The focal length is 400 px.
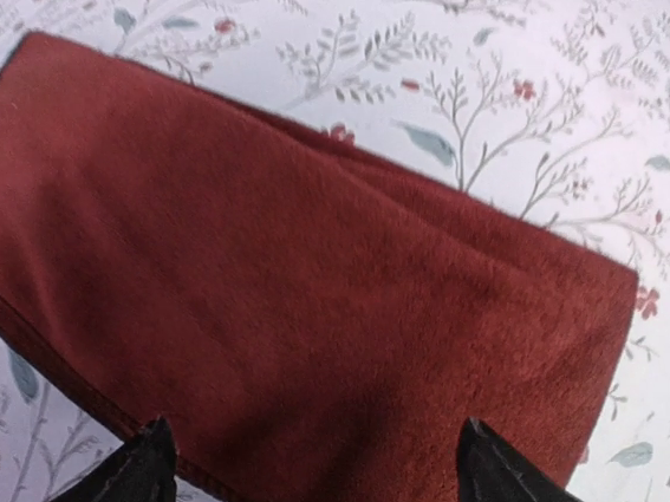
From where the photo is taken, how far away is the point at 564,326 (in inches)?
5.57

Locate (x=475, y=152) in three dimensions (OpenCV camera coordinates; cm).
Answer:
(6.3, -4.3, 16.9)

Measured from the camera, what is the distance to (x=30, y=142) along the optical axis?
0.148 m

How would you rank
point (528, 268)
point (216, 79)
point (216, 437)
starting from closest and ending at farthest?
point (216, 437) < point (528, 268) < point (216, 79)

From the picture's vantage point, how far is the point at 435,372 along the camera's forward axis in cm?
13.5

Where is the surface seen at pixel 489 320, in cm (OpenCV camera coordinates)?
(5.7, 2.6, 14.0)

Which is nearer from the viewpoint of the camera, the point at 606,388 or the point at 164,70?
the point at 606,388

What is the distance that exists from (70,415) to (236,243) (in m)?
0.103

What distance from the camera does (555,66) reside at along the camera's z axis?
187 millimetres

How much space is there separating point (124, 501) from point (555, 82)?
24.8 cm

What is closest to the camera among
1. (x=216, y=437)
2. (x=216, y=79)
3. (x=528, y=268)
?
(x=216, y=437)

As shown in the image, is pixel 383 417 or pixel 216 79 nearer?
pixel 383 417

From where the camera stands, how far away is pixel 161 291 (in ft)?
0.456

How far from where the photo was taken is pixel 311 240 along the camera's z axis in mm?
143

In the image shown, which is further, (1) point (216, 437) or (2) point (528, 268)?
(2) point (528, 268)

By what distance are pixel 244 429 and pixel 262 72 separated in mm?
154

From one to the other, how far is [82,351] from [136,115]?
3.97 inches

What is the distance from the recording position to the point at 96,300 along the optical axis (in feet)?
0.447

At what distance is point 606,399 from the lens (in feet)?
0.470

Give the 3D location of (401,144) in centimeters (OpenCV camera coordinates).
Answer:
(2.9, -4.6, 16.8)

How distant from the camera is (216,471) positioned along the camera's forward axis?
0.125 metres

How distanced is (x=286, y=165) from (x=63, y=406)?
5.40 inches

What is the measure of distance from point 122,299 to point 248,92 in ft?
0.349
